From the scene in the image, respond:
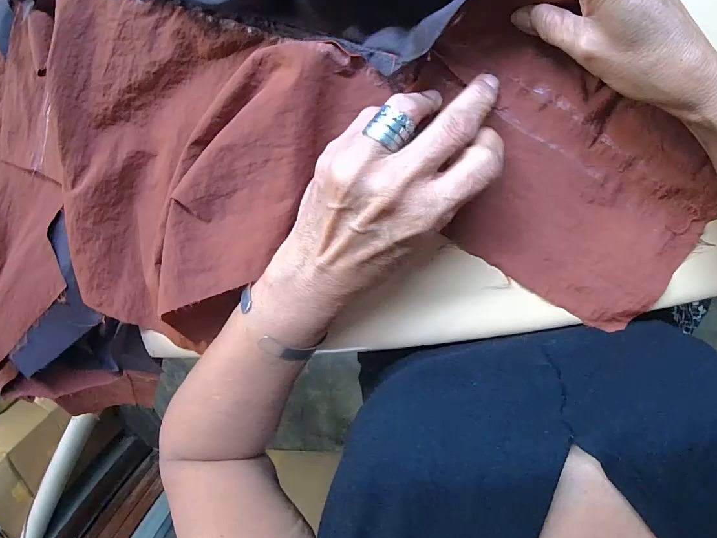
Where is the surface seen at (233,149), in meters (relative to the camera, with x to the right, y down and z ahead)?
(-0.069, -0.060, 0.196)

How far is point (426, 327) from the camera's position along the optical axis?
0.798 ft

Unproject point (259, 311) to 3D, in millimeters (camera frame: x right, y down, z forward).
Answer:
(-53, 22, 203)

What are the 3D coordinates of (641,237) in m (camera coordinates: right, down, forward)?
(0.156, -0.017, 0.179)

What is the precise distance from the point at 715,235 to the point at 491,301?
0.148 m

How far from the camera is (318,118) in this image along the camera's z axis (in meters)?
0.202

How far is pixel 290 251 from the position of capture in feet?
0.656

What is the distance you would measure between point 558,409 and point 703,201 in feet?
0.478

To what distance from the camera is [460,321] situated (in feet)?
0.766

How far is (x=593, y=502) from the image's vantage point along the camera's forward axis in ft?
0.442

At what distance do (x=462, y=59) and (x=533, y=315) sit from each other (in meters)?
0.152

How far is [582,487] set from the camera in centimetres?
14.3

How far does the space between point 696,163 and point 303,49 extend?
22.2 cm

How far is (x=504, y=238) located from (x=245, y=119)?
0.153 m

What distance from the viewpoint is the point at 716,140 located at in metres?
0.112

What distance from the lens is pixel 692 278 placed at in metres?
0.176

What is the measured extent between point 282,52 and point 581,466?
25.8cm

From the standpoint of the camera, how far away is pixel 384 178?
0.159m
